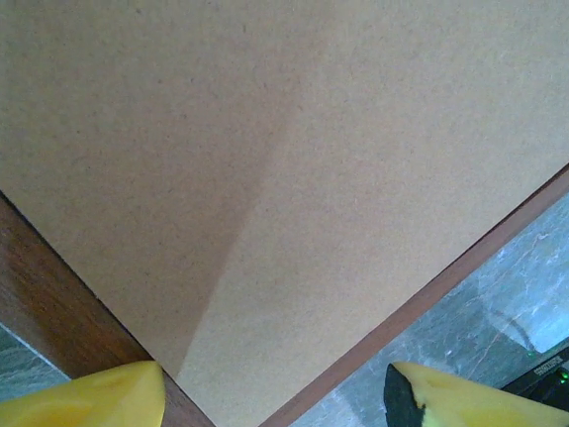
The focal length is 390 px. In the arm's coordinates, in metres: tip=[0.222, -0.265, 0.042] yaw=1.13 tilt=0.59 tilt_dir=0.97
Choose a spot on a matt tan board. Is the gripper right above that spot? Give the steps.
Matt tan board: pixel (253, 172)
Going straight down, the gripper lands at: (239, 337)
Error right in the image ~ 0.006 m
Error up in the image ~ 0.047 m
Image right, in the arm's axes = (cos(yaw), sin(yaw)) = (cos(1.13), sin(1.13)) = (0.427, 0.904)
Image up, in the arm's axes = (-sin(yaw), cos(yaw)) = (-0.904, 0.427)
Move = error right * image right + error up * image up = 0.006 * (0.427, 0.904) + 0.047 * (-0.904, 0.427) = (-0.040, 0.025) m
New position = tip + move = (0.222, -0.265) + (-0.040, 0.025) = (0.182, -0.240) m
Distance to move = sqrt((-0.040)**2 + 0.025**2) = 0.047 m
Lined up (within 0.02 m)? 0.047 >= 0.02, so no
